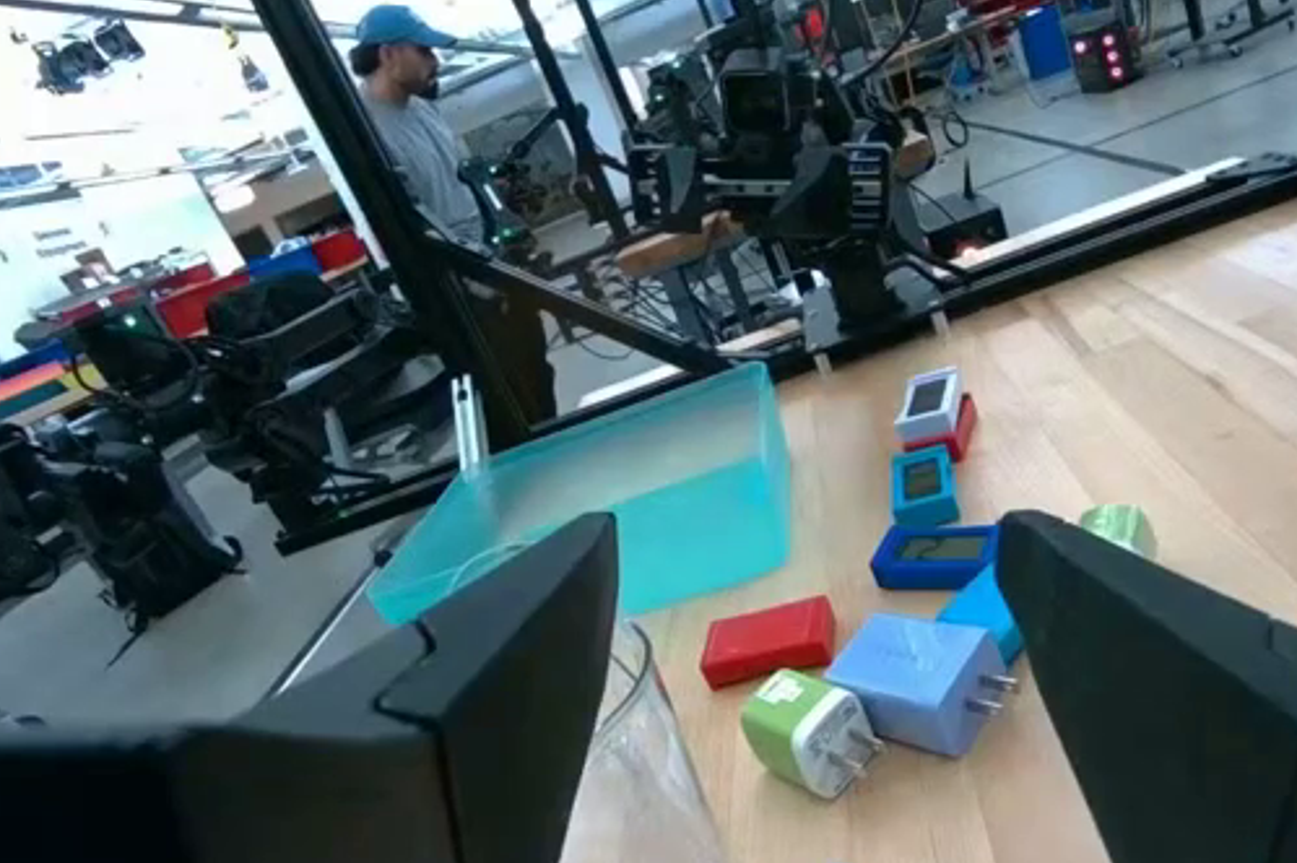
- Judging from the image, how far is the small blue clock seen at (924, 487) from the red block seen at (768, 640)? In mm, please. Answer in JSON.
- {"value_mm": 129}
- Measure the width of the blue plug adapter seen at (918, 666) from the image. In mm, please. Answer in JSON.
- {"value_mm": 60}
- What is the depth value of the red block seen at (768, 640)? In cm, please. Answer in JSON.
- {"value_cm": 39.2}
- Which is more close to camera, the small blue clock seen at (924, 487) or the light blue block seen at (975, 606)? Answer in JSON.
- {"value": "light blue block"}
